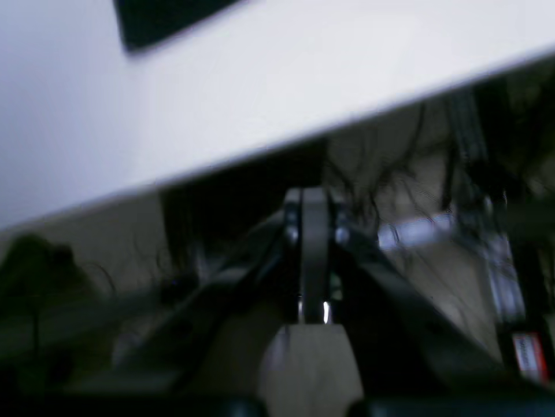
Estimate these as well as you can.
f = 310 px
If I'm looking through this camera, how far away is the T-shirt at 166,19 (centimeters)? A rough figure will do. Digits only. 22
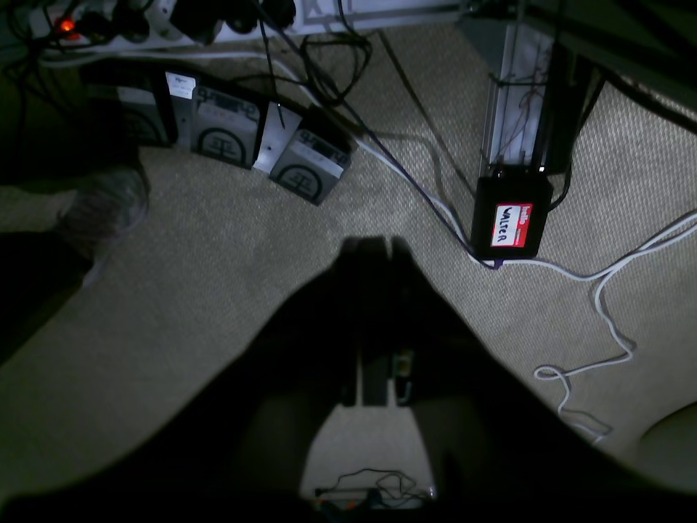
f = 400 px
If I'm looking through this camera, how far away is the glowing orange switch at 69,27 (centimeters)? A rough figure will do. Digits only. 45
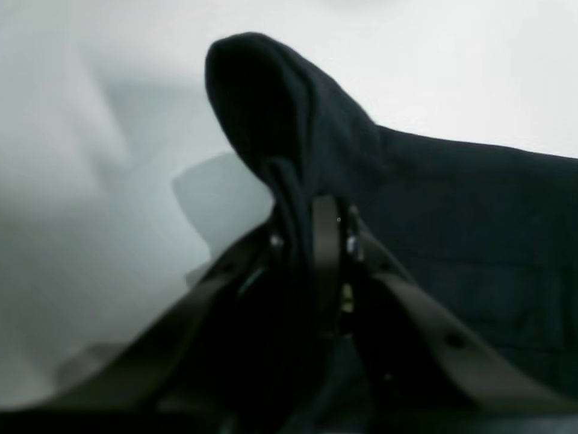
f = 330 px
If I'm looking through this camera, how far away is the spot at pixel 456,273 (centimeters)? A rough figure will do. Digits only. 16
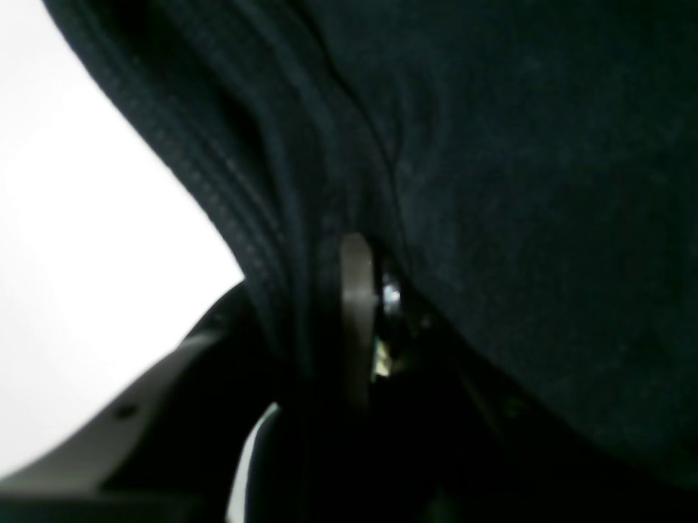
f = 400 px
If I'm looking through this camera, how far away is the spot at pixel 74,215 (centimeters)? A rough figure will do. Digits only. 13
